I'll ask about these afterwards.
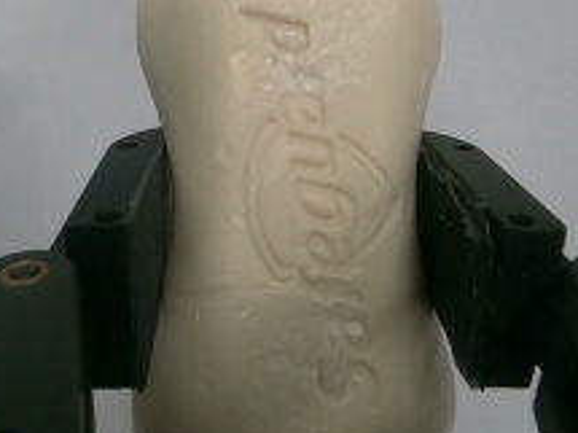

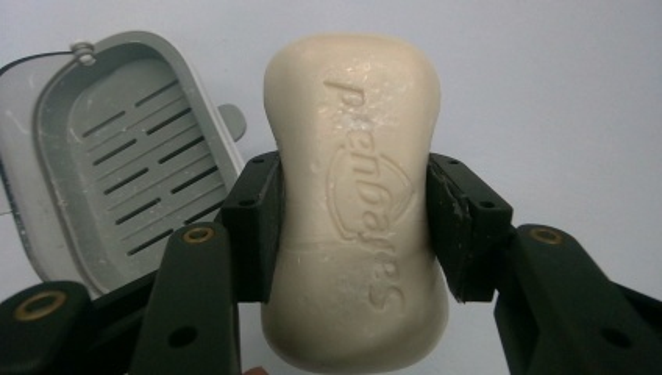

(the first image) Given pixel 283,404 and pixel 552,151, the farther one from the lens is pixel 552,151.
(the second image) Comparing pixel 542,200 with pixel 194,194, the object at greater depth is pixel 542,200.
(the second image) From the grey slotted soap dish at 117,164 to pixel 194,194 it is four centimetres.
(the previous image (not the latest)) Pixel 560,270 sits eight centimetres from the camera.
